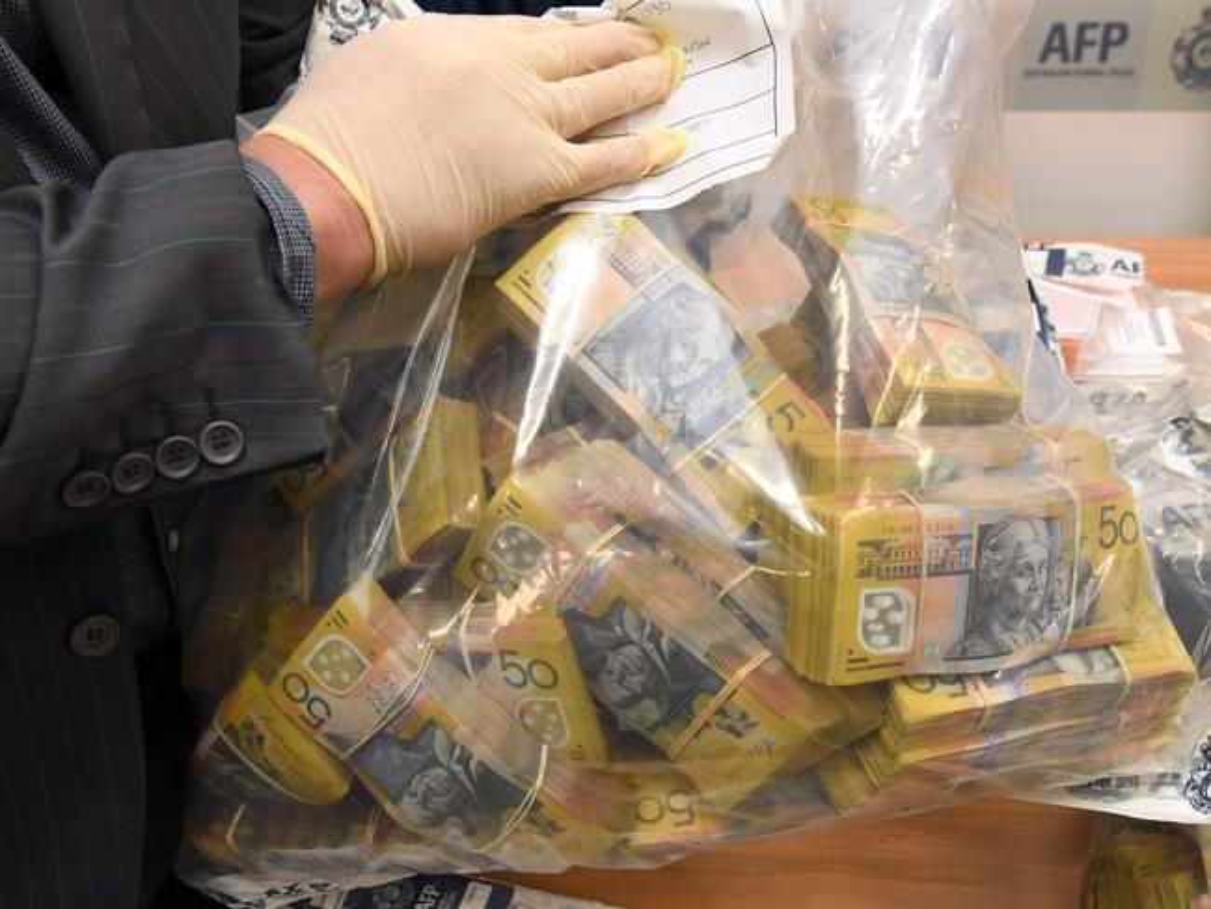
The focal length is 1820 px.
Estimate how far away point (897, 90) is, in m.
0.90
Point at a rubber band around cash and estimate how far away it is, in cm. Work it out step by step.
Pixel: (1074, 557)
Edge pixels: (1066, 645), (1068, 483)
Size in pixels = sqrt((1068 - 1066)^2 + (645 - 483)^2) = 162 px
True size ≈ 6.8 cm
Depth = focal length * true size / size in pixels = 1820 * 6.8 / 162 = 76.4 cm
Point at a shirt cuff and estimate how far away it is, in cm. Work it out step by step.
Pixel: (287, 235)
Edge pixels: (258, 161), (310, 326)
Size in pixels = sqrt((310 - 258)^2 + (326 - 161)^2) = 173 px
True size ≈ 6.9 cm
Depth = focal length * true size / size in pixels = 1820 * 6.9 / 173 = 72.6 cm
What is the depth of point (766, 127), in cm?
81.1
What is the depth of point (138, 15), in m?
0.77
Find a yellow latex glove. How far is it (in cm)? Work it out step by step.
Pixel: (477, 123)
Edge pixels: (261, 131), (679, 82)
Size in pixels = sqrt((679 - 261)^2 + (131 - 82)^2) = 421 px
True size ≈ 18.8 cm
Depth = focal length * true size / size in pixels = 1820 * 18.8 / 421 = 81.3 cm
